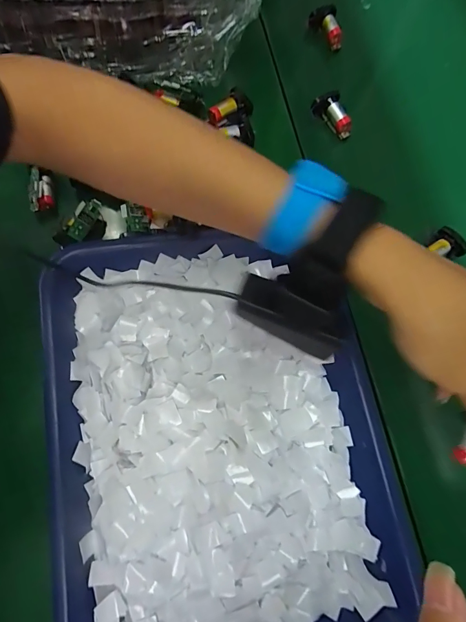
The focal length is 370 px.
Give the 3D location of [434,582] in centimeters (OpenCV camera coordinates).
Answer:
(8.7, 11.9, 16.7)

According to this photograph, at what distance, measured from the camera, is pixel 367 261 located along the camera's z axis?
0.625 feet

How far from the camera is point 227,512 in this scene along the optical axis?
0.267 meters

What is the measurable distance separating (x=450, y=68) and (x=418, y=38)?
0.331 feet

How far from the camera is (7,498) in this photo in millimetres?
305

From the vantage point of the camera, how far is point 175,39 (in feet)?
1.227

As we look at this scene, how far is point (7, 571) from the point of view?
11.09 inches

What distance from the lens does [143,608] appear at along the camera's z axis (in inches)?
9.68

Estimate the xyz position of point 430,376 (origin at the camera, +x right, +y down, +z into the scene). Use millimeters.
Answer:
(104, 36, 208)

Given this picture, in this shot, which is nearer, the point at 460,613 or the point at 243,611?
the point at 460,613

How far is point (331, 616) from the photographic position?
0.895ft

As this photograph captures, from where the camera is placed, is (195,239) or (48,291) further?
(195,239)

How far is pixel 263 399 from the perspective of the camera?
0.309 metres

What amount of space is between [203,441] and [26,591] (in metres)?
0.194

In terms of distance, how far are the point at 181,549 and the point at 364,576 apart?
142mm

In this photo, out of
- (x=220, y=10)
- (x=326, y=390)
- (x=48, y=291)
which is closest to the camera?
(x=48, y=291)

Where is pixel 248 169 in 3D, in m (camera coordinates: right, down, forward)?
(0.008, -0.078, 0.209)

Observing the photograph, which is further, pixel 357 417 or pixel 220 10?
pixel 220 10

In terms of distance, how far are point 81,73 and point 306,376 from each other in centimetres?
26.7

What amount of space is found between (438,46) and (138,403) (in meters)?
0.955

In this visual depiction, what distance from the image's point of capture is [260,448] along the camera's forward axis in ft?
0.940

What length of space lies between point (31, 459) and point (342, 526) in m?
0.275

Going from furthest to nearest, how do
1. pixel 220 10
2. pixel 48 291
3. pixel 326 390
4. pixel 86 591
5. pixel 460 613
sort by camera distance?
pixel 220 10
pixel 326 390
pixel 48 291
pixel 86 591
pixel 460 613
